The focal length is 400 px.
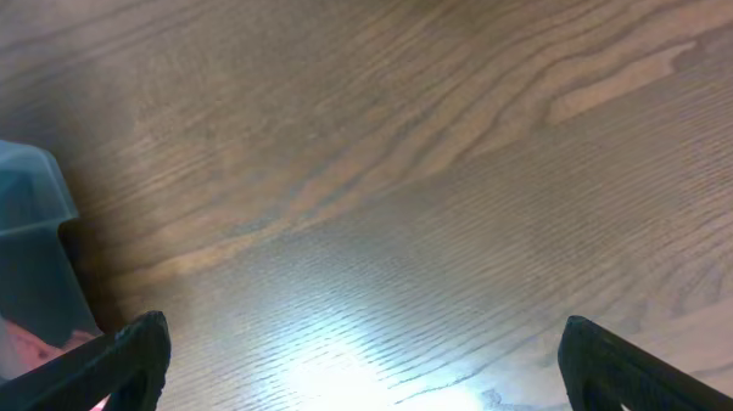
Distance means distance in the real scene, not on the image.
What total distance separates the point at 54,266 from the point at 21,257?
31 millimetres

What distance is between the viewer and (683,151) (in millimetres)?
303

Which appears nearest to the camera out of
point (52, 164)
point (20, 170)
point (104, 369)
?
point (104, 369)

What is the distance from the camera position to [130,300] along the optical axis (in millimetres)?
333

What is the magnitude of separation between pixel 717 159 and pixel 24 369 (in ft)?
1.656

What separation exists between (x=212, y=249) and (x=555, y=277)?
27.9cm

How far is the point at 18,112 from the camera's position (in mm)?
325

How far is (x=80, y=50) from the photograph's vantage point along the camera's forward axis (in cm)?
31.8

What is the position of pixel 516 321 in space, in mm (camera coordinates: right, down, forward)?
(121, 94, 319)

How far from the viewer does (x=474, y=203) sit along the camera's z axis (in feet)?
1.027

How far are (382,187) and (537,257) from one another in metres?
0.135

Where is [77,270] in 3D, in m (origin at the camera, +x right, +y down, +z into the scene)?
(-0.247, 0.056, 0.333)

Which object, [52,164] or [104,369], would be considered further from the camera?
[52,164]

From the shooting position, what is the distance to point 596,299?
0.314 meters

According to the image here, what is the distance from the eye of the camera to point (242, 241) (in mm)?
324

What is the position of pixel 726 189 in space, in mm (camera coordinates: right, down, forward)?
(278, -13, 303)

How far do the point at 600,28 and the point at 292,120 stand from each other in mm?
248

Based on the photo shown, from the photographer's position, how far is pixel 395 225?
0.317m

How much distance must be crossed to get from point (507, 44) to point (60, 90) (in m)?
0.364

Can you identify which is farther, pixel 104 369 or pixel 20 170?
pixel 20 170

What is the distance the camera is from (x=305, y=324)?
0.327 meters

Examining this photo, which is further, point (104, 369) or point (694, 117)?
point (694, 117)

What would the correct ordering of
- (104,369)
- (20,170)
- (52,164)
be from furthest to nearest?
(52,164)
(20,170)
(104,369)
